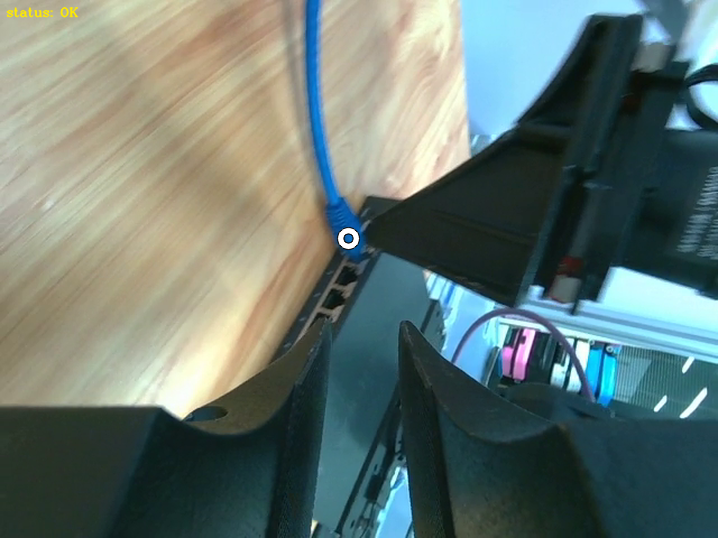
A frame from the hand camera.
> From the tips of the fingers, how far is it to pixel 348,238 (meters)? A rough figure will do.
About 0.07 m.
